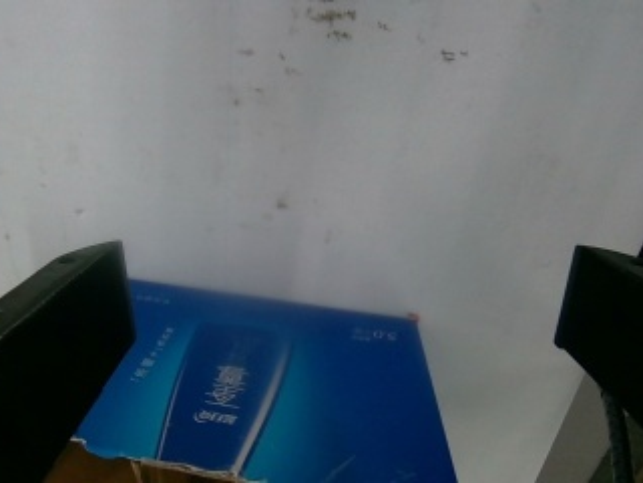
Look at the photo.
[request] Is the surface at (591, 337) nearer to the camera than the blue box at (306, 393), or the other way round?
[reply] The surface at (591, 337)
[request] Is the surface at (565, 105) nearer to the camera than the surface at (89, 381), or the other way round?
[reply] The surface at (89, 381)
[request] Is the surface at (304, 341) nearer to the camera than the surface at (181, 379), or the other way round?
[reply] The surface at (181, 379)
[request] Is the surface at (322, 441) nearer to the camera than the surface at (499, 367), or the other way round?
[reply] The surface at (322, 441)
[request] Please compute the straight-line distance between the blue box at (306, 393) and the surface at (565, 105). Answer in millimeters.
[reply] 240 mm
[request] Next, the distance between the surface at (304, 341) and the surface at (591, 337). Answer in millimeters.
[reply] 222 mm
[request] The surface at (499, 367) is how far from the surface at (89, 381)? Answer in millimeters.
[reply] 346 mm
